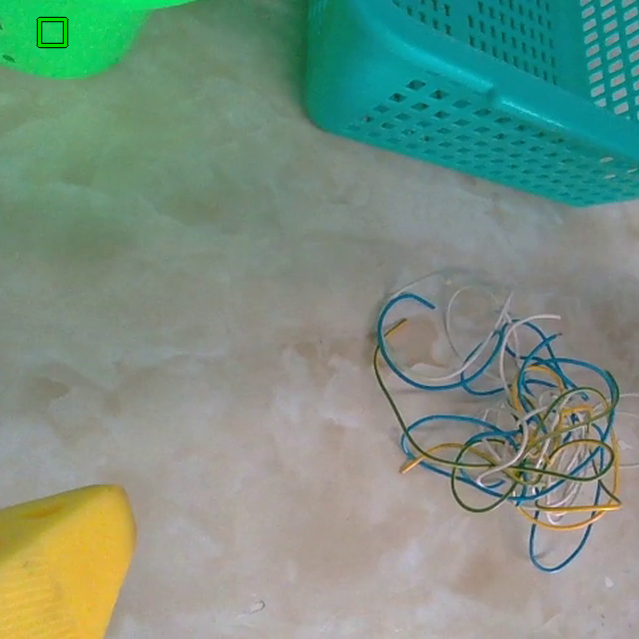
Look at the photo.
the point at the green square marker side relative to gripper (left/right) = Left
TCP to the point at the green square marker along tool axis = 11.2 centimeters
